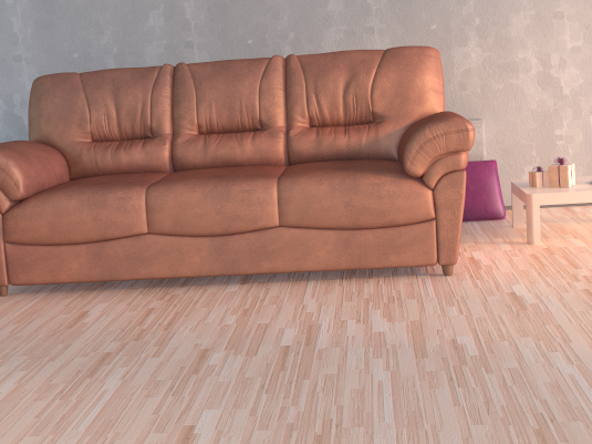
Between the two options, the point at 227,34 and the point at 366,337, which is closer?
the point at 366,337

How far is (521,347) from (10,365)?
163 cm

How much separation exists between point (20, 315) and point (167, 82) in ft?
4.88

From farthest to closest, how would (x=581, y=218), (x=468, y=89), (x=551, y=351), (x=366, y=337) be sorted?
(x=468, y=89) > (x=581, y=218) > (x=366, y=337) > (x=551, y=351)

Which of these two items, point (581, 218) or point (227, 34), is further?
point (227, 34)

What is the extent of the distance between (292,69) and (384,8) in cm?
111

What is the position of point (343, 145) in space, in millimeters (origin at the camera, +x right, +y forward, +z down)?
(220, 4590, -356)

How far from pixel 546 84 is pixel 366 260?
212 cm

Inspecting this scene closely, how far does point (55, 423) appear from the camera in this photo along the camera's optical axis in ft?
8.52

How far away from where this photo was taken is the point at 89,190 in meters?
4.15

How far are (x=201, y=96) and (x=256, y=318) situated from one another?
1522 millimetres

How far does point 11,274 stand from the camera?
4.20 meters

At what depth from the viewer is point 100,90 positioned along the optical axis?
480 cm

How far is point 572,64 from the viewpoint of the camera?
559 cm

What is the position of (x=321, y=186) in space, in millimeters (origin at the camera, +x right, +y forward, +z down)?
(103, 4039, -146)

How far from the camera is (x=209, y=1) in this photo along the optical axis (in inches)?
223

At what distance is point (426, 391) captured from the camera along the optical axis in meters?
2.69

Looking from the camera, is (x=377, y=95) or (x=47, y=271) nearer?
(x=47, y=271)

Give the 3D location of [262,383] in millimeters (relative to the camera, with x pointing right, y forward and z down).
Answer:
(-97, 2835, 466)

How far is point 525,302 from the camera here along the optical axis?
3.58 meters

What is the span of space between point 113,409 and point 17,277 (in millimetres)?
1689

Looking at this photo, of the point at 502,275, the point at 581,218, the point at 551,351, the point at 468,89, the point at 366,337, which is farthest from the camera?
the point at 468,89

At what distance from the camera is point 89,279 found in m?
4.18
